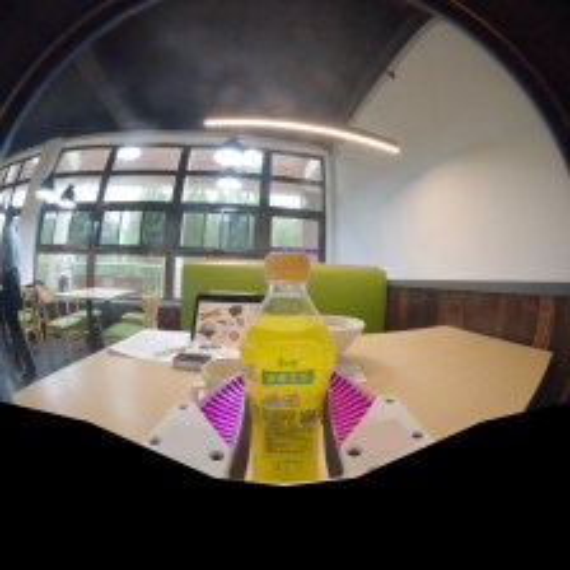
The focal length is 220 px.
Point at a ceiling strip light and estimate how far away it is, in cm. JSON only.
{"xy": [304, 128], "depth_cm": 103.9}
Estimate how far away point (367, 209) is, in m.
2.116
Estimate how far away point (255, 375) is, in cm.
11.0
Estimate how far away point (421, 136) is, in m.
1.138
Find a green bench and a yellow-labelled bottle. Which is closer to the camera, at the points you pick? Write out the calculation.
Green bench: at (344, 283), depth ≈ 136.9 cm
Yellow-labelled bottle: at (286, 365), depth ≈ 10.8 cm
Depths: 10.8 < 136.9
Closer: yellow-labelled bottle
